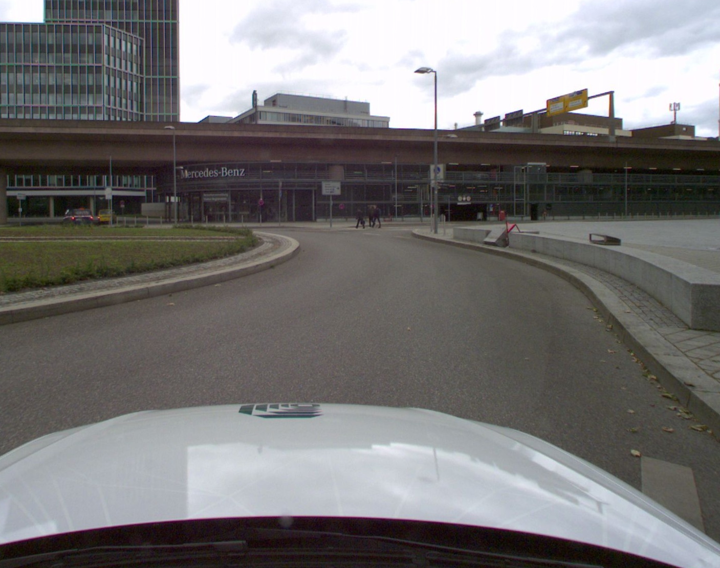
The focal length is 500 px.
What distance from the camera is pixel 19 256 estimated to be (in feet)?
32.7

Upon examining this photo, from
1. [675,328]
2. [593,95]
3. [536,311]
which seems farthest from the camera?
[593,95]

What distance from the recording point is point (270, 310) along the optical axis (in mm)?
7405

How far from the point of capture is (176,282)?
840cm

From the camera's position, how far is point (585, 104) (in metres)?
79.8

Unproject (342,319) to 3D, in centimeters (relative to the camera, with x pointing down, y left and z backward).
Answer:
(46, 30, -698)

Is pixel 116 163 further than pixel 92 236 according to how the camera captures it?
Yes

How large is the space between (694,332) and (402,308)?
343 cm

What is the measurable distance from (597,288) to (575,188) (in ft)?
229

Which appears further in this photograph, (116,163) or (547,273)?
(116,163)

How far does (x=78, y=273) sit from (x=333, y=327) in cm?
501

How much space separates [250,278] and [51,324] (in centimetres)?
467

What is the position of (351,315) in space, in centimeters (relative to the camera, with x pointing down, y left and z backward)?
(42, 18, -723)

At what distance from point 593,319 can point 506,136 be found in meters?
66.6

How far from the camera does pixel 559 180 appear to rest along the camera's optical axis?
71.9 meters

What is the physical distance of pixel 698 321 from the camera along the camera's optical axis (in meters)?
6.41

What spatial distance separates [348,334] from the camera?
6275 mm

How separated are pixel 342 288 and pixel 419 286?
5.19 ft

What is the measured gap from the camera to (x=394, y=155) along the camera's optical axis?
67.8 metres

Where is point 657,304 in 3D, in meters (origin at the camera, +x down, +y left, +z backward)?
(0.22, -4.03, -7.89)

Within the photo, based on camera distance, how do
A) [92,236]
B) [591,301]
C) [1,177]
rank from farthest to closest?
[1,177] > [92,236] > [591,301]

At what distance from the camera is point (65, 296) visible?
23.4ft

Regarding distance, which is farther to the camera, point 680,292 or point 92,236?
point 92,236
